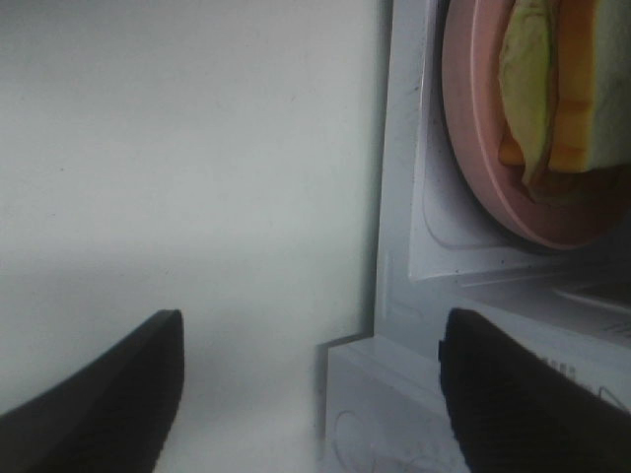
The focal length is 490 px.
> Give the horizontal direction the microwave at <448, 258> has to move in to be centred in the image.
left
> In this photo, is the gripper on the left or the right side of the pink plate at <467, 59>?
left
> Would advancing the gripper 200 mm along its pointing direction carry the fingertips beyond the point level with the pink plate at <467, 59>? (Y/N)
Y
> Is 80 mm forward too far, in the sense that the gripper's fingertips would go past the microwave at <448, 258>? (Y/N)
N
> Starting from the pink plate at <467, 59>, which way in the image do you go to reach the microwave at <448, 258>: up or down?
down
